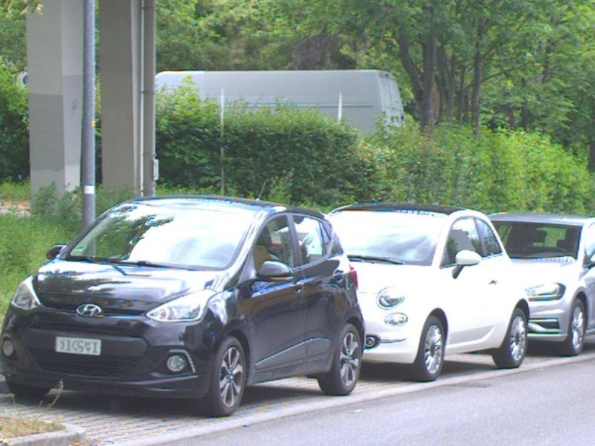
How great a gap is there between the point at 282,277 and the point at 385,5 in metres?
24.7

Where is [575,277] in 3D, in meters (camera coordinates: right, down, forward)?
(2.85, 0.55, 26.74)

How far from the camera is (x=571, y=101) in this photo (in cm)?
5664

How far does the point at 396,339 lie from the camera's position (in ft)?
71.6

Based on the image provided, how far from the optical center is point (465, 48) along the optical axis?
44.8 meters

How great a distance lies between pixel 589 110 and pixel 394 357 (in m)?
34.6

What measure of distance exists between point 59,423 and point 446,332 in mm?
6528

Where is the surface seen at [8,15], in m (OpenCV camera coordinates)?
(-1.66, -1.18, 15.02)

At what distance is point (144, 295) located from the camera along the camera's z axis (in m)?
18.1

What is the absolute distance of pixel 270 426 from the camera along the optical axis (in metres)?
17.7

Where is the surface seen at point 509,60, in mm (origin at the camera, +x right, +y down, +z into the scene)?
(4021, -3054, 49376)

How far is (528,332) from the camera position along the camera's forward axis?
2408cm

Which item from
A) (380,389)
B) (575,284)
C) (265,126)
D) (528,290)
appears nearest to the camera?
(380,389)

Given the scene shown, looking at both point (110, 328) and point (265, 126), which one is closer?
point (110, 328)

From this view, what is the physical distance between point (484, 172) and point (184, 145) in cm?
1077

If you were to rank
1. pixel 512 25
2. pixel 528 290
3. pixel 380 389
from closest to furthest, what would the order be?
1. pixel 380 389
2. pixel 528 290
3. pixel 512 25

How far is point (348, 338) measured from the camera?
1965 cm

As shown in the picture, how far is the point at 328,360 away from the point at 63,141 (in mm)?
20440

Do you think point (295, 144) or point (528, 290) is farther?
point (295, 144)

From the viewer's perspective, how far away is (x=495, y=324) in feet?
76.0

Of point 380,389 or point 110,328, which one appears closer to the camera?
point 110,328

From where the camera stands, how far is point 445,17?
42.9 metres

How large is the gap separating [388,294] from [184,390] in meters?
4.73
